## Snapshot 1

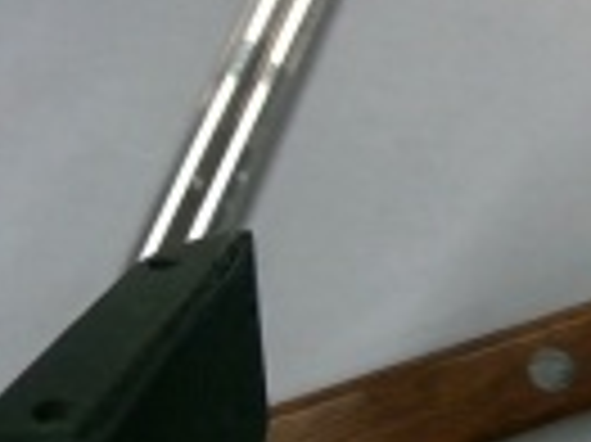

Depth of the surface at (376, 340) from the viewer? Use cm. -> 15 centimeters
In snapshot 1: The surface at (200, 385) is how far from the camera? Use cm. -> 9 centimeters
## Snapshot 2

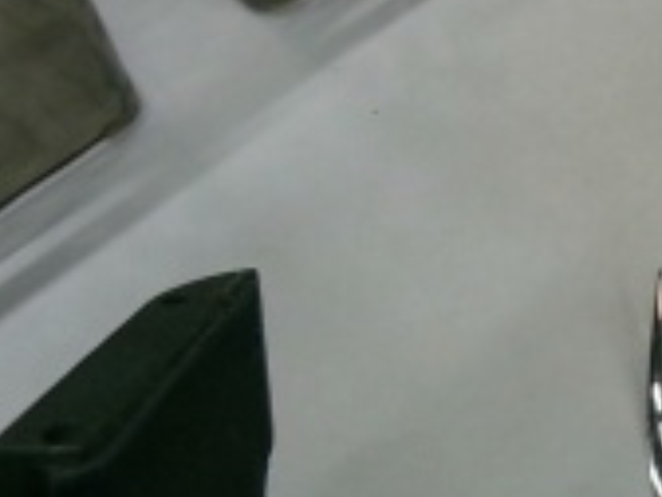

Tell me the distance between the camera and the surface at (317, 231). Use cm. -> 22 centimeters
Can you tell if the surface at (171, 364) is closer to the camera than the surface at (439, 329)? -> yes
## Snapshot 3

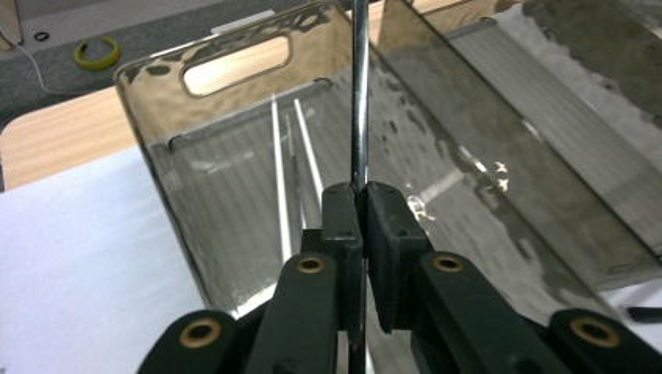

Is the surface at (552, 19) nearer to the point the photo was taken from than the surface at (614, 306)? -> no
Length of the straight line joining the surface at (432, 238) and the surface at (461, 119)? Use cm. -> 9 centimeters
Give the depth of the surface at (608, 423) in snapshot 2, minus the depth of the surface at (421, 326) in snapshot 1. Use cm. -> 4 centimeters
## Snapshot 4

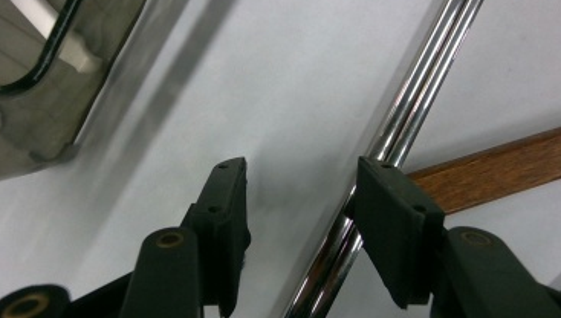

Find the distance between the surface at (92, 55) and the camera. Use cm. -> 10 centimeters
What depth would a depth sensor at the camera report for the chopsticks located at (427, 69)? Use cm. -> 11 centimeters
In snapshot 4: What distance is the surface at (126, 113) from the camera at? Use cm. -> 11 centimeters
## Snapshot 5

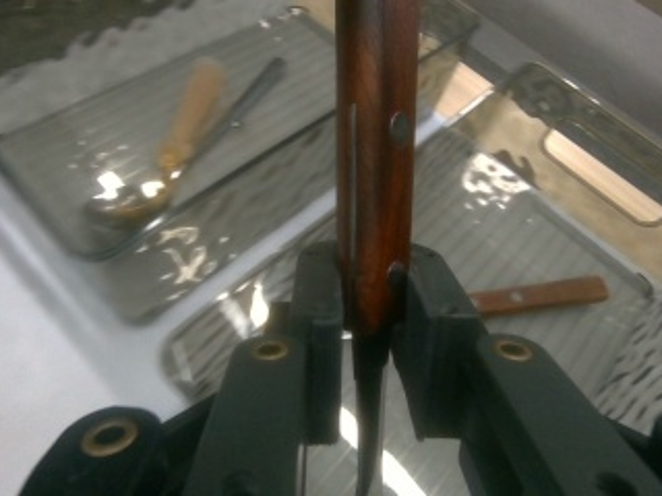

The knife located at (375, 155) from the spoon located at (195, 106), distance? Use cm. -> 23 centimeters
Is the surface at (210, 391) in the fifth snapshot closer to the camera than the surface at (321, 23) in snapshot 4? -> no
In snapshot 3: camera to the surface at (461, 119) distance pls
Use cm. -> 25 centimeters
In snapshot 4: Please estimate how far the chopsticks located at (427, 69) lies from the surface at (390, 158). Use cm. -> 3 centimeters
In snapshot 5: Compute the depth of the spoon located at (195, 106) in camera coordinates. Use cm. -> 28 centimeters
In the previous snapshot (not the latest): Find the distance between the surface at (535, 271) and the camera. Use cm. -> 12 centimeters
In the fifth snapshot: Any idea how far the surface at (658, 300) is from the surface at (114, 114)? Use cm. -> 35 centimeters
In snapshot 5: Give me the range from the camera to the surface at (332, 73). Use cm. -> 33 centimeters
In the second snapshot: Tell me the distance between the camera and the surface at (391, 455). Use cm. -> 19 centimeters
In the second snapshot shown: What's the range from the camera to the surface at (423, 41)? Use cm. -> 25 centimeters
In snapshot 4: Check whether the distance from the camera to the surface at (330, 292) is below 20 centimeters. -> yes
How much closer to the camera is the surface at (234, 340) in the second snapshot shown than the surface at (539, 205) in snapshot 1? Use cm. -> 5 centimeters
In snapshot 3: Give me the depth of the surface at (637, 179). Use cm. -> 27 centimeters
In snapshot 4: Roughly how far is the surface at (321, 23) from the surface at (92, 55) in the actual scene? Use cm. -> 7 centimeters
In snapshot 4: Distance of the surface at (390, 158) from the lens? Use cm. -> 11 centimeters
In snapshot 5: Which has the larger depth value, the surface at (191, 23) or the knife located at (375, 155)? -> the surface at (191, 23)
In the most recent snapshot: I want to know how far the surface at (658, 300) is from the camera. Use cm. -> 27 centimeters
